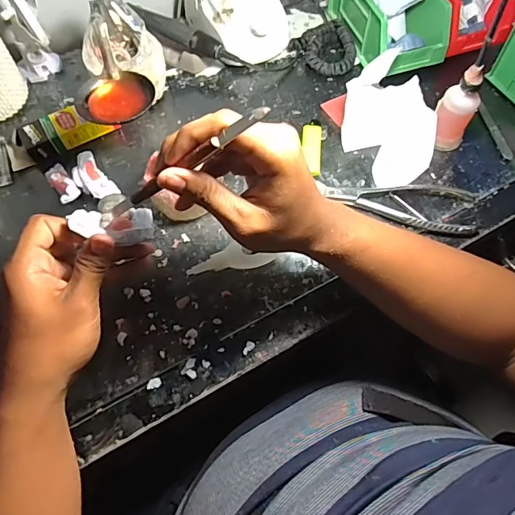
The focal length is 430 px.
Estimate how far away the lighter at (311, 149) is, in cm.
51.1
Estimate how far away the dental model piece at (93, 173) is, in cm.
46.8
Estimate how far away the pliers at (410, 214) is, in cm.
47.2
